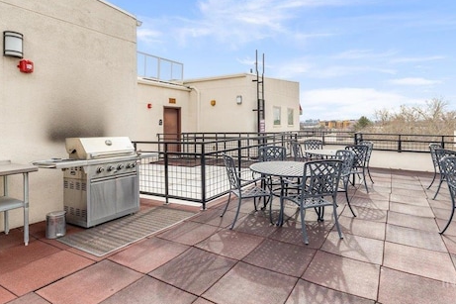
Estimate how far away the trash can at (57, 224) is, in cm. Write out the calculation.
Edges: (55, 211), (55, 238)
Real size ≈ 33.3 cm
Size in pixels = 238 - 211 = 27 px
Focal length ≈ 250 px
Depth = focal length · real size / size in pixels = 250 · 33.3 / 27 = 308.3 cm
